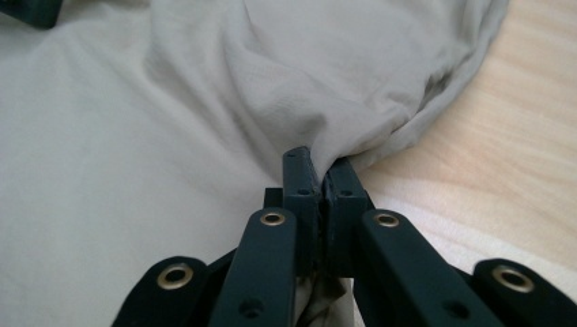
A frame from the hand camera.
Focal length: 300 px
Q1. I want to know how far point (x=436, y=146) is from point (x=414, y=207). I need it in centimeters.
A1. Looks like 4.0 centimetres.

Q2. i need the depth for point (x=234, y=101)
I need it in centimeters.
A2. I'd say 14.6 centimetres.

Q3. Of point (x=414, y=207) and point (x=124, y=222), which sits deeper in the scene?
A3. Farther: point (x=414, y=207)

Q4. Let me check the distance from point (x=124, y=222) to point (x=234, y=101). I need it in centimeters.
A4. About 7.2 centimetres.

Q5. What distance separates point (x=163, y=89) from the camera? I need it in centimeters.
A5. About 16.5 centimetres from the camera.

Q6. In the actual world, point (x=302, y=198) is how far from point (x=163, y=89)? I need it in centimeters.
A6. The distance is about 12.4 centimetres.

Q7. Would you say point (x=302, y=198) is behind point (x=121, y=277), depth-wise, from the camera's view? Reply YES or NO.
A7. NO

Q8. Guess how far point (x=436, y=146) is from the lens. I need it in centimeters.
A8. Somewhere near 15.7 centimetres.

